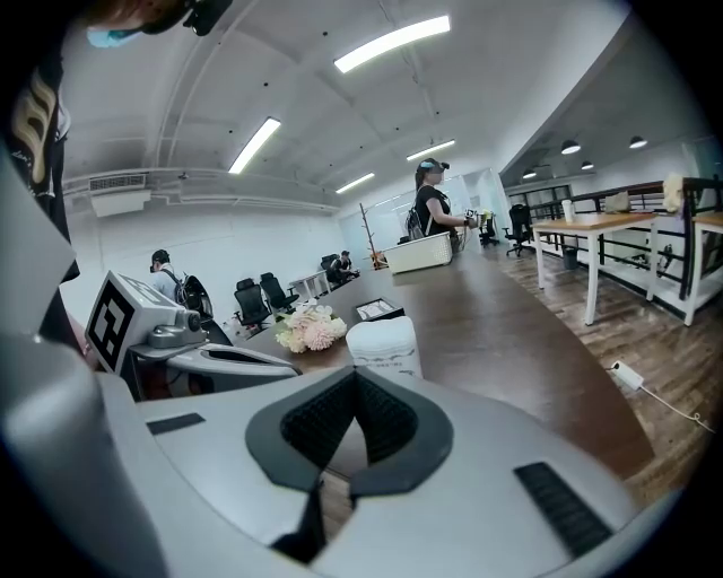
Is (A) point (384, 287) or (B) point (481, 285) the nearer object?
(B) point (481, 285)

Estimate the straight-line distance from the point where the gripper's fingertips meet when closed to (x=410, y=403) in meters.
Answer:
0.053

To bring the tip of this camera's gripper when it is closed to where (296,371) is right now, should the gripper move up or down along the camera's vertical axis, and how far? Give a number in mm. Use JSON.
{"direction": "down", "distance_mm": 34}

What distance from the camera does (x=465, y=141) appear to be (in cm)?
343.9

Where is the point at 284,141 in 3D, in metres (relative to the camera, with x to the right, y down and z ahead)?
(-1.616, -3.076, 2.859)

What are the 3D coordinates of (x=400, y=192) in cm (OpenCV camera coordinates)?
(123.4, -277.5, 470.4)

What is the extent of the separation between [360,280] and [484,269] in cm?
68.9

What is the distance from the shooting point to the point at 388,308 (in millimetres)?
429

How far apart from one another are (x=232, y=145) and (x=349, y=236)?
4.169 meters

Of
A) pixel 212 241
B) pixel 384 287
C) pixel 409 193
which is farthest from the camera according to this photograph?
pixel 409 193

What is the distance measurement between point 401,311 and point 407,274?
45.0 centimetres

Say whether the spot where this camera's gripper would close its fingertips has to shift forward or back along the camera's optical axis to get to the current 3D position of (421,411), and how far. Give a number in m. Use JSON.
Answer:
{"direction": "back", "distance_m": 0.050}

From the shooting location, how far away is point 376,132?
3.403 meters

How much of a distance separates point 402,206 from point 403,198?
242 mm

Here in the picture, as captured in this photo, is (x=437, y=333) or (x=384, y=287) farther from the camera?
(x=384, y=287)

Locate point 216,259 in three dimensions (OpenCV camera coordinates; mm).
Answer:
(-2837, -507, 2794)

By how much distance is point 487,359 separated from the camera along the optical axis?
17.2cm

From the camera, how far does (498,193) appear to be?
359.9 centimetres

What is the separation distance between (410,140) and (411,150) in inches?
13.50

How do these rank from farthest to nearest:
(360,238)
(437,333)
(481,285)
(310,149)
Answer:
(360,238) → (310,149) → (481,285) → (437,333)

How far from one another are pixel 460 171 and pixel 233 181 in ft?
18.712

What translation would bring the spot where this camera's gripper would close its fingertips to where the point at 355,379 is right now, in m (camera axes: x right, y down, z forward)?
(0.004, 0.006, -0.009)

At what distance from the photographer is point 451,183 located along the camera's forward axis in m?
4.053

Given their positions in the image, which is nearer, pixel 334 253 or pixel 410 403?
pixel 410 403

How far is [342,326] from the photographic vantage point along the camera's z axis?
35.7 cm

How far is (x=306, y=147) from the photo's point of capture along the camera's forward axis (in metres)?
3.287

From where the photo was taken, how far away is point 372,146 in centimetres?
389.4
